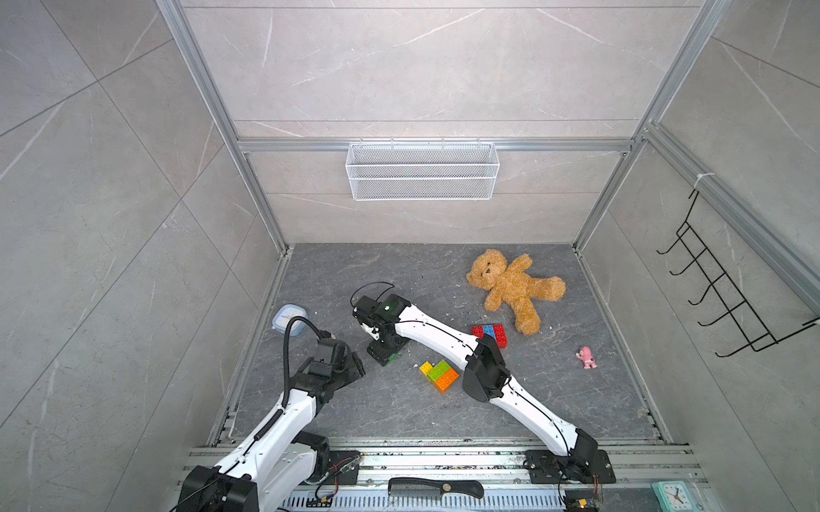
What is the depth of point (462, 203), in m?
1.116
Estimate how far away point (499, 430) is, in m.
0.810
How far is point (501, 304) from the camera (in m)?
1.036
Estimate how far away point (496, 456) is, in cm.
78.0
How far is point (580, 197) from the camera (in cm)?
110.4
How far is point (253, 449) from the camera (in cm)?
46.0
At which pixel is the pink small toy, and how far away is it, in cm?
(584, 353), 91.9 cm
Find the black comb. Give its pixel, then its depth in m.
(399, 485), 0.727 m
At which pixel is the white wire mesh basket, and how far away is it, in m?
(464, 175), 0.900 m
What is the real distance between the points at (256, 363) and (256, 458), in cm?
53.9
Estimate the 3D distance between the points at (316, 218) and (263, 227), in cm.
19.1
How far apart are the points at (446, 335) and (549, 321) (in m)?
0.522
